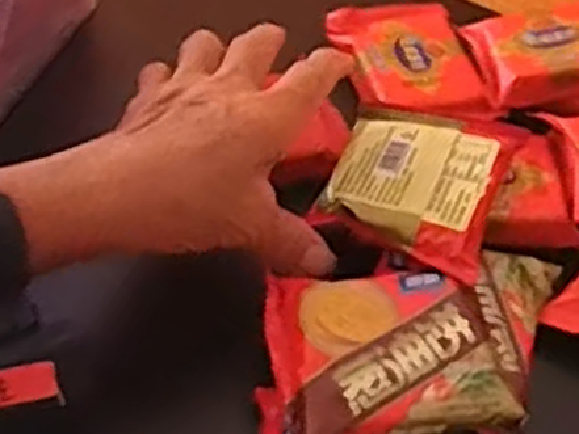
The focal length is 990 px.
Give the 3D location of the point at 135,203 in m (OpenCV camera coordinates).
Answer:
(-0.054, -0.005, 0.345)

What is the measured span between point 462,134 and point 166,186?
16.2 centimetres

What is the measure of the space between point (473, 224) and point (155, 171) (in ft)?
0.471

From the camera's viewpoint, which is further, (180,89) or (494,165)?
(494,165)

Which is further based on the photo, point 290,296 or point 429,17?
point 429,17

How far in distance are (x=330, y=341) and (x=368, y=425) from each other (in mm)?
37

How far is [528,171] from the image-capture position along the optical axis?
1.537 feet

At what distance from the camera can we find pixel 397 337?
1.257 ft

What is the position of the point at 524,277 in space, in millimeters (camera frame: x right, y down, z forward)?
(100, 26, 434)

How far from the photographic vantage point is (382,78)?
1.656 feet

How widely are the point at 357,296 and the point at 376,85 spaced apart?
0.482 ft

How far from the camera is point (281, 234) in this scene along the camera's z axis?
40.2 centimetres

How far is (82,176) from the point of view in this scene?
33.9 cm

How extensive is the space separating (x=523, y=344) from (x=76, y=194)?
19.1 cm

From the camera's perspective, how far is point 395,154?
451 millimetres

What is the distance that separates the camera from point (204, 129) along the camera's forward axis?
373 mm

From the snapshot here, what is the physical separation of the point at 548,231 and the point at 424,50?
120mm

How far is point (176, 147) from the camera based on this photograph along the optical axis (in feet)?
1.182

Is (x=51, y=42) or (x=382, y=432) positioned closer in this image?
(x=382, y=432)

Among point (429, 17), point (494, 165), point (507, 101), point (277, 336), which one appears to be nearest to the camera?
point (277, 336)

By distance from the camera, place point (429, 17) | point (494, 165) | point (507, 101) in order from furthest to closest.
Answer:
1. point (429, 17)
2. point (507, 101)
3. point (494, 165)

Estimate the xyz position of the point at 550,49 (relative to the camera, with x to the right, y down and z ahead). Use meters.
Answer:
(0.129, -0.083, 0.505)

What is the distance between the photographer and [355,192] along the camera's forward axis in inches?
17.06
